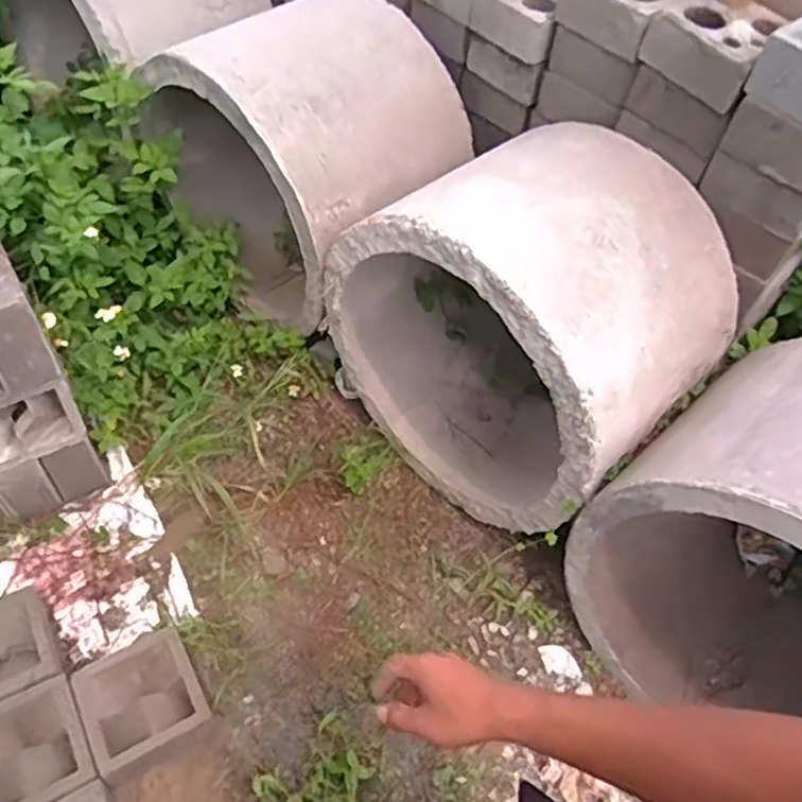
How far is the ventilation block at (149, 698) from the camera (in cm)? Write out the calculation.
Edge pixels: (85, 733), (197, 677)
Real size: about 23.7 cm
Size in pixels = sqrt((197 - 85)^2 + (733 - 677)^2) = 125 px
Focal length: about 710 px
Distance from the camera = focal length * real size / size in pixels = 710 * 23.7 / 125 = 134.6 cm
